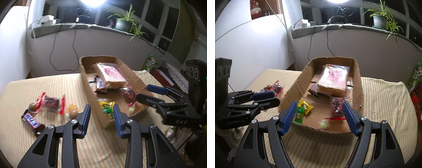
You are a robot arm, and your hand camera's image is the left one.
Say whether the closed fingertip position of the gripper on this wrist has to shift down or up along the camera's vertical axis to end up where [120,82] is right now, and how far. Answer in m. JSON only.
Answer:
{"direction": "up", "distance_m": 0.047}

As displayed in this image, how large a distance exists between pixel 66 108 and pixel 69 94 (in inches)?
1.97

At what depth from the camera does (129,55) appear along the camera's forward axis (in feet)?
2.345

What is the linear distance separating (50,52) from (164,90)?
0.641m

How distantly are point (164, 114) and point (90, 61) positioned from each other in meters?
0.305

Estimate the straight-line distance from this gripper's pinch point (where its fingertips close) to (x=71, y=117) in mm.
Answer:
93

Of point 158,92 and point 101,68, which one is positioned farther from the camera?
point 101,68

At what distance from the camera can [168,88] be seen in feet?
0.491

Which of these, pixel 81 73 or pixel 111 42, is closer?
pixel 81 73

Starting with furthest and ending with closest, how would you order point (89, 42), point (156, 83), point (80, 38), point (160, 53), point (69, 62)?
1. point (160, 53)
2. point (69, 62)
3. point (89, 42)
4. point (80, 38)
5. point (156, 83)

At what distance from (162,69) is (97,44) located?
37.42 inches

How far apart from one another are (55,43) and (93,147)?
58.9 cm

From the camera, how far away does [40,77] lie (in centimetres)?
24.4

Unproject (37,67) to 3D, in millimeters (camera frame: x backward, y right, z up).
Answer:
(-462, -514, 146)

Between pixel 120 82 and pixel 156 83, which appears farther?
pixel 156 83

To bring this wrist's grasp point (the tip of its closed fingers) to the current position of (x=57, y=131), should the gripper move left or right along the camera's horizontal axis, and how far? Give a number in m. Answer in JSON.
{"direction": "left", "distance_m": 0.046}

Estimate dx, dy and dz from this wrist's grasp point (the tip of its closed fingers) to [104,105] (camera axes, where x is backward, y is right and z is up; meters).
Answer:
(-0.079, 0.007, -0.019)

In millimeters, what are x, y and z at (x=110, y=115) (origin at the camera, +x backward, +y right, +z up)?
(-193, 21, -74)

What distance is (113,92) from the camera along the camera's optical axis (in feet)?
0.872

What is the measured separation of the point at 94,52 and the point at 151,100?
0.566 m

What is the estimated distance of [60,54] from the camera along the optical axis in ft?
1.571

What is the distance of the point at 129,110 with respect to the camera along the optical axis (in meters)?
0.208

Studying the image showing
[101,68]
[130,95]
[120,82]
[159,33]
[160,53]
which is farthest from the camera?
[159,33]

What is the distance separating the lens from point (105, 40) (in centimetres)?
53.6

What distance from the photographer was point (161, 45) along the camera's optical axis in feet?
4.989

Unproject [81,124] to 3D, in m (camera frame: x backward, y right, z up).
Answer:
(-0.075, -0.022, -0.041)

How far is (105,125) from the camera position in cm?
15.5
